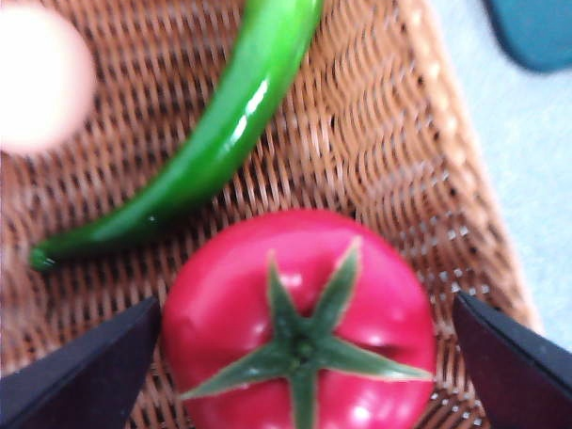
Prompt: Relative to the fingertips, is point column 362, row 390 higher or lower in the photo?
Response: lower

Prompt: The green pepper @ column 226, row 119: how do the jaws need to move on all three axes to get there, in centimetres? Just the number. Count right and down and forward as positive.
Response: [-3.3, -4.3, 6.3]

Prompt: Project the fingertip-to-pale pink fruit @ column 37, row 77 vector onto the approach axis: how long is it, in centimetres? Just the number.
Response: 5.2

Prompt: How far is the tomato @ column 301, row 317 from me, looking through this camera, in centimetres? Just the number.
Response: 11.2

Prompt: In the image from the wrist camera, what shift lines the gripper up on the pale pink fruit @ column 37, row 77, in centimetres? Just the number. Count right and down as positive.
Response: [-9.6, -6.0]

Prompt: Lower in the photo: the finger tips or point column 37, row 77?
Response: the finger tips

